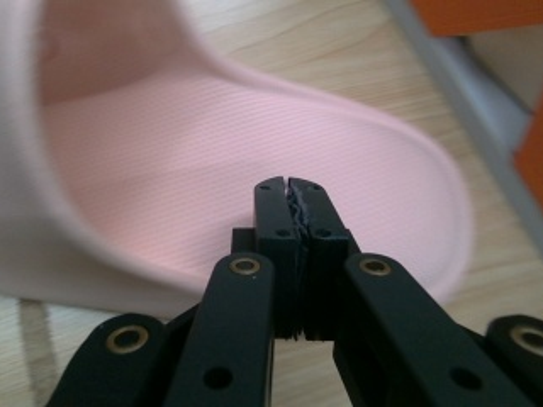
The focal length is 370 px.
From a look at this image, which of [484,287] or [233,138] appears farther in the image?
[484,287]

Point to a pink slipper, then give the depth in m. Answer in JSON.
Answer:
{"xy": [229, 160], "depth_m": 0.130}

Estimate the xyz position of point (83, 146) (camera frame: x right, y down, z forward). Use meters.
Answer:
(-0.066, -0.020, 0.125)

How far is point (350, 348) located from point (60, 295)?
3.75 inches

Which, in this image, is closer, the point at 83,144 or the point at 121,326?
the point at 121,326

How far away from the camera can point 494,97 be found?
182 millimetres

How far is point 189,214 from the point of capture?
0.407 feet

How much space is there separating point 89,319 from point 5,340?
0.086 ft

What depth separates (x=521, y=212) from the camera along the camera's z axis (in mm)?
175

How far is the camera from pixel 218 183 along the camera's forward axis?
0.13 meters

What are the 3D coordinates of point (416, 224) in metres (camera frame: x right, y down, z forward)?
(0.050, 0.007, 0.131)

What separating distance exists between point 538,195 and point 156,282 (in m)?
0.16

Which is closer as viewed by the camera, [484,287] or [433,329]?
[433,329]

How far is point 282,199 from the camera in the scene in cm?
9.8

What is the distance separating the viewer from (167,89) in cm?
13.1

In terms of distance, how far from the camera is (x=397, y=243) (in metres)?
0.13

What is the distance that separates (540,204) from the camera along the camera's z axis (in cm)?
16.6

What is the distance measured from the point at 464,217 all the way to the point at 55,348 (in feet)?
0.49
